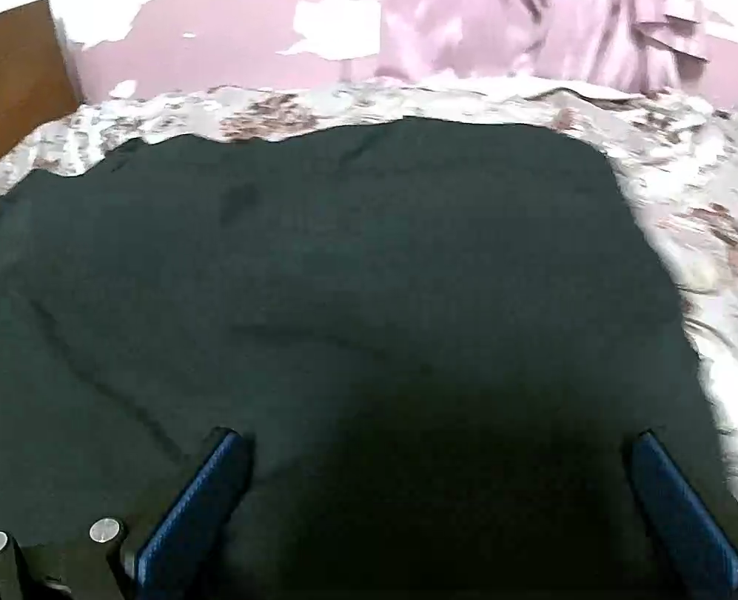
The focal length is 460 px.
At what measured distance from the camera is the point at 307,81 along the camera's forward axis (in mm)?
1022

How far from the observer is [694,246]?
0.857 feet

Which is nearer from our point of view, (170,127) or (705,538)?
(705,538)

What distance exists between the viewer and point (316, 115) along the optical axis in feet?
2.249

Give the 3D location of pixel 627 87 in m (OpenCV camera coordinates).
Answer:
(0.496, -0.427, 0.723)

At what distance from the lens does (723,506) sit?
0.059 m

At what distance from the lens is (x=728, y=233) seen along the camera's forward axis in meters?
0.356

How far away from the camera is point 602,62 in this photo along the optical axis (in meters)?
0.720

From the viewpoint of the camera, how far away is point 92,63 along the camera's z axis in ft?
3.763

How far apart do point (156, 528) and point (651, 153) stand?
0.670 metres

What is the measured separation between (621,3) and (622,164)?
436 mm

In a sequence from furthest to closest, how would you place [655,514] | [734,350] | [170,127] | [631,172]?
1. [170,127]
2. [631,172]
3. [734,350]
4. [655,514]

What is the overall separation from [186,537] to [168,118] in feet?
3.066

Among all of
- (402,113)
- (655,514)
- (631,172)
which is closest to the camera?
(655,514)

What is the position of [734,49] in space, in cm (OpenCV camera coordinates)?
(75.7, -55.4, 62.6)

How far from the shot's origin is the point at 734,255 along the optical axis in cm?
32.6

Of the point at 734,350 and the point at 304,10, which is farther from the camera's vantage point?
the point at 304,10

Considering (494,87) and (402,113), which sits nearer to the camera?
(402,113)

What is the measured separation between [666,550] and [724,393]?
166 mm

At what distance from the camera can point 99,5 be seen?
1006 mm

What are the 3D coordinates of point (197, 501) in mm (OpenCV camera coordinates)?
(-37, 41, 84)

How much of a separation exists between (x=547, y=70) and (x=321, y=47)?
521 mm

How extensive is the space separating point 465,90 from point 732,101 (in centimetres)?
61.7
